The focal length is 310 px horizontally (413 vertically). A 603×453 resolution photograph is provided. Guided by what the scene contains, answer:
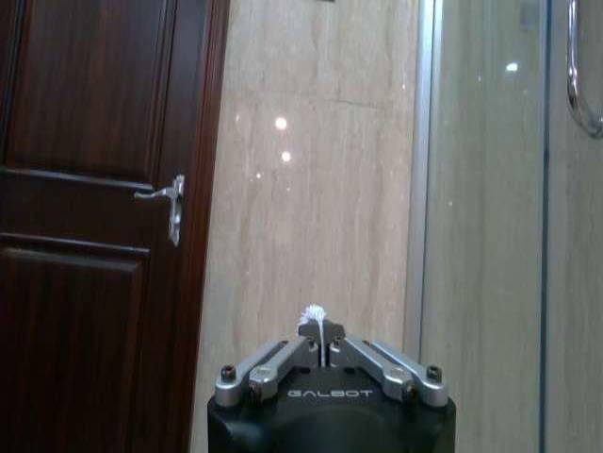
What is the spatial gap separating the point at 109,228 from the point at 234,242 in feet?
1.255

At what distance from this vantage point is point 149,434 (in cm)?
81.5

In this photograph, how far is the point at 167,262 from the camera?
0.842 m

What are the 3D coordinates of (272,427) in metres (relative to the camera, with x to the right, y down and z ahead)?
(-0.011, 0.051, 0.106)

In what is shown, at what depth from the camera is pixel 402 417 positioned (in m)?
0.110

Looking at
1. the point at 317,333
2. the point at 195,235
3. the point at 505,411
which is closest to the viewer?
the point at 317,333

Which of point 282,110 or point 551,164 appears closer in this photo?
point 551,164

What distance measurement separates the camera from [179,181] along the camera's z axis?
0.852m

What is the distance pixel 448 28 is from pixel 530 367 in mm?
652

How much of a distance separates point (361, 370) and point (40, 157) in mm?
1067

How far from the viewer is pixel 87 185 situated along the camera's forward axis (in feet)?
2.779

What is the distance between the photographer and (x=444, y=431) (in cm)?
10.8

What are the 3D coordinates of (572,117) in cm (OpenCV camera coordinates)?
(32.7, -10.7, 36.3)

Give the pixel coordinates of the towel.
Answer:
[312, 314]

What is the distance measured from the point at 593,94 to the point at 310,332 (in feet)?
1.322

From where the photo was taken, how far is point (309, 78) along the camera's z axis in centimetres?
79.4

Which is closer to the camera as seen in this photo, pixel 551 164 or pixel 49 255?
pixel 551 164

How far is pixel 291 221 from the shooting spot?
765 mm
